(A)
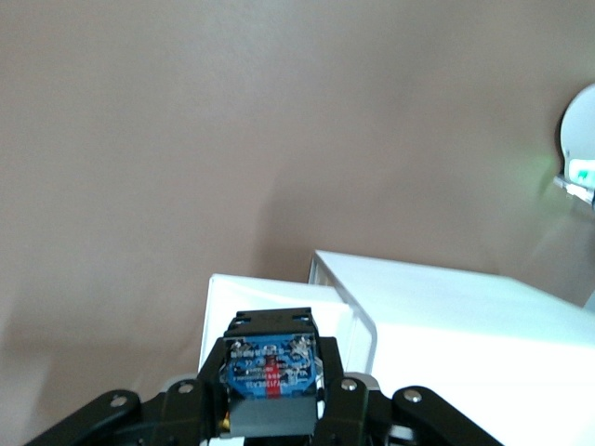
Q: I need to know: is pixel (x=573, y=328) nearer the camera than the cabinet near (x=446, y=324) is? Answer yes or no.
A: no
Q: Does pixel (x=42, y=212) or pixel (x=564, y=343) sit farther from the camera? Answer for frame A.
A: pixel (x=42, y=212)
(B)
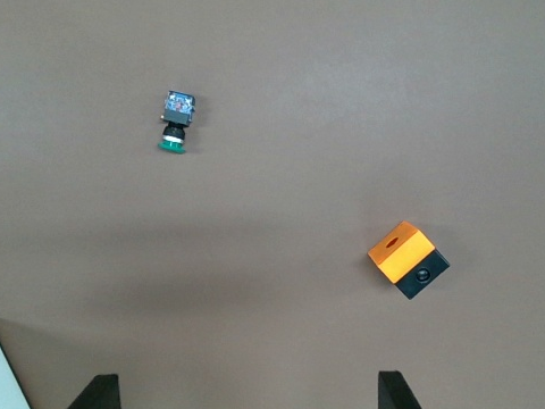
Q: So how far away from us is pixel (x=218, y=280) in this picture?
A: 65.5 cm
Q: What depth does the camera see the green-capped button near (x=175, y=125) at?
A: 60.5 cm
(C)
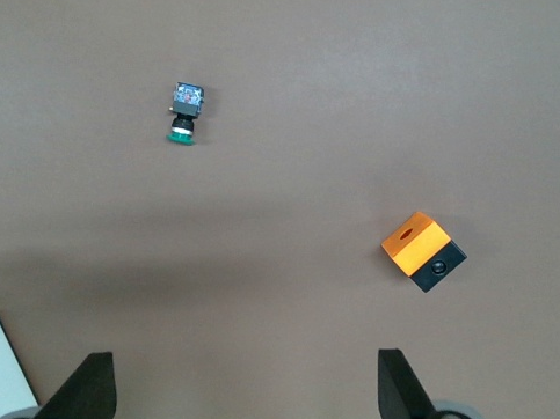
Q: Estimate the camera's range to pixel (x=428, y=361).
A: 67.6 cm
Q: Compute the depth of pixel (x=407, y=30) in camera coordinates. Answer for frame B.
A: 59.7 cm
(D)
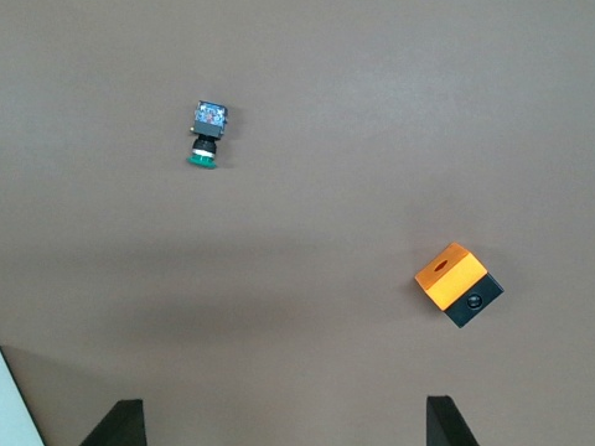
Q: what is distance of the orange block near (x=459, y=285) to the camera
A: 56.2 cm
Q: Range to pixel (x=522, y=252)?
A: 62.7 cm
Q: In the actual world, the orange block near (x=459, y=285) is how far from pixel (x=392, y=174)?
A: 16.5 cm
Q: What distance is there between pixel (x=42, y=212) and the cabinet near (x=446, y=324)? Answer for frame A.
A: 53.3 cm
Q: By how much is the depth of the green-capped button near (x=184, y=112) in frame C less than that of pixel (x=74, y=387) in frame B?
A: 9.3 cm
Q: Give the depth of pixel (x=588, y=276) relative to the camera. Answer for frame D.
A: 62.7 cm
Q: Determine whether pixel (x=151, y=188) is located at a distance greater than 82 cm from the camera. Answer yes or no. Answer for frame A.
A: no
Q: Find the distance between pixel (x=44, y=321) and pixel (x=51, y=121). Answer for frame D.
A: 27.5 cm
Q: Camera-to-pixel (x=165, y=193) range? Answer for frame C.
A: 64.1 cm
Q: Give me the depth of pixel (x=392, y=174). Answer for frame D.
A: 62.4 cm
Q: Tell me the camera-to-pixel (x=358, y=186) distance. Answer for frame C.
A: 63.0 cm
